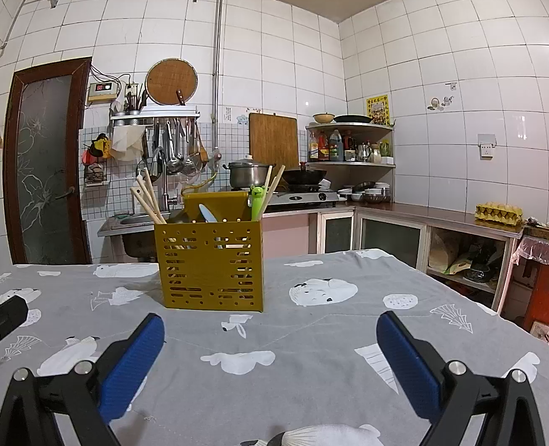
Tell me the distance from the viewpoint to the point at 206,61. 1.59 m
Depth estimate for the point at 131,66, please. 1.33 m
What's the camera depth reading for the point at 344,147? 2.07 m
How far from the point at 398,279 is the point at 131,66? 1.90 m
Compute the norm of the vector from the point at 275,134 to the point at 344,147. 0.59 m
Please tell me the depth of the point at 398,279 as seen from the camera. 0.44 m
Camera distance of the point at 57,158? 1.18 m
